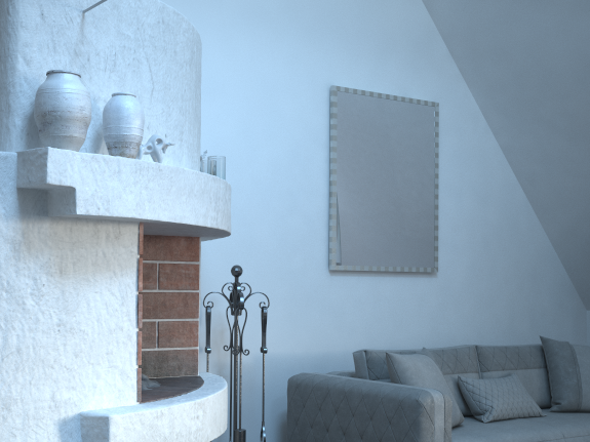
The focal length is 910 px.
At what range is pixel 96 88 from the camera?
11.3 feet

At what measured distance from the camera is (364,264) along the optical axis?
19.8 feet

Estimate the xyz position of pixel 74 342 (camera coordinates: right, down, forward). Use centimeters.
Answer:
(-81, 45, 328)

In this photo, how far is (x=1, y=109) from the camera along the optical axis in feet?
10.6

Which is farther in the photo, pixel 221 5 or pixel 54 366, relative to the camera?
pixel 221 5

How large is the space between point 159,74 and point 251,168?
1821 millimetres

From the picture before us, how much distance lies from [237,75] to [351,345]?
1886 millimetres

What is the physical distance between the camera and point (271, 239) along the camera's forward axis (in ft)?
18.4

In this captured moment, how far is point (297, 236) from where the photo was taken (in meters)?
5.73

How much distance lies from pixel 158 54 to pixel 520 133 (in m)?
3.70

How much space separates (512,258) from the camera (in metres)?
6.99

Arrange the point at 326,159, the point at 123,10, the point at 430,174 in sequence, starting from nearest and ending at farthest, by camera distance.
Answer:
the point at 123,10
the point at 326,159
the point at 430,174

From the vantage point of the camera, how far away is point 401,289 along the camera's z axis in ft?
20.6

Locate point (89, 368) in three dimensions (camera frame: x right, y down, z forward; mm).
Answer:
(-765, 551, 3326)

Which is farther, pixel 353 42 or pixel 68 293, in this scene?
pixel 353 42

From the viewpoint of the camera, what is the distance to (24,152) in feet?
10.3

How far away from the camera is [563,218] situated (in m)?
7.03

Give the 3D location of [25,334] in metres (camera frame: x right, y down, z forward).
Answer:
(-0.95, 0.40, 3.14)

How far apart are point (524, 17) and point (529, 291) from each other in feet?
6.96

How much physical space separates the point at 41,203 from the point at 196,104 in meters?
1.18

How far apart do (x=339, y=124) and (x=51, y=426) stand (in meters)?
3.29

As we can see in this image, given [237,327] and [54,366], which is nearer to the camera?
[54,366]

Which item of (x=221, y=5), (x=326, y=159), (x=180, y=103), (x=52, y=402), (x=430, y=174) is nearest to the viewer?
(x=52, y=402)
